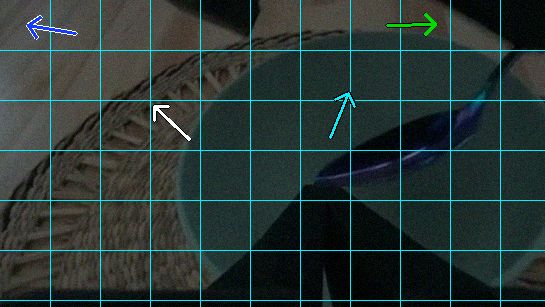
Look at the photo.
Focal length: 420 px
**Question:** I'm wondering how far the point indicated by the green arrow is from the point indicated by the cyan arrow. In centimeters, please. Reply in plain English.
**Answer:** They're about 17.8 centimetres apart.

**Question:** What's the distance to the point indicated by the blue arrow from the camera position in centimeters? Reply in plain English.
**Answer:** Around 52.5 centimetres.

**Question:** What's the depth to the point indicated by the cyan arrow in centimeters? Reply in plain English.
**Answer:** Roughly 22.9 centimetres.

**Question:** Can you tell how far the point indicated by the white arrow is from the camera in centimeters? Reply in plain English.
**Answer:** Maybe 34.5 centimetres.

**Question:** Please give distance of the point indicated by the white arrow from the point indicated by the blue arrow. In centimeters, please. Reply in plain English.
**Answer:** That's roughly 30.2 centimetres.

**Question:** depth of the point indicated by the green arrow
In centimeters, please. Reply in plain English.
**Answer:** Its depth is about 35.4 centimetres.

